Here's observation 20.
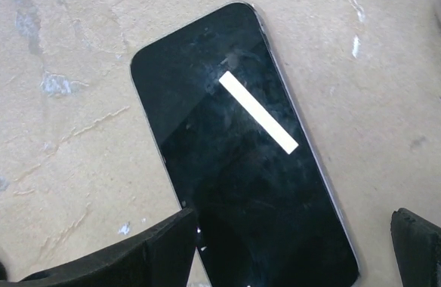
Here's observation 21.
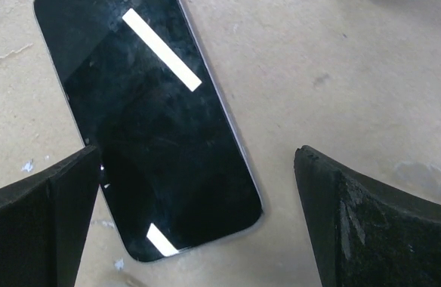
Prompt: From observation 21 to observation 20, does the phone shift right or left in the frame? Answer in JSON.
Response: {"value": "right"}

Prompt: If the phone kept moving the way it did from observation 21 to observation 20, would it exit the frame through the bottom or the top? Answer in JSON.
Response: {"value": "the bottom"}

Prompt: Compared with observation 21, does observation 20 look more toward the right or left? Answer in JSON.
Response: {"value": "left"}

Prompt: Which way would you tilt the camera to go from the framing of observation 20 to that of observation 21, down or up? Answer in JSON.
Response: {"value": "down"}

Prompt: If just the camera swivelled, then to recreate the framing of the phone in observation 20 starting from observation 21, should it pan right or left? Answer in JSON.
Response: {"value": "left"}

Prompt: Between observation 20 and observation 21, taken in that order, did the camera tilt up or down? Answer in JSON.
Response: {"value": "down"}

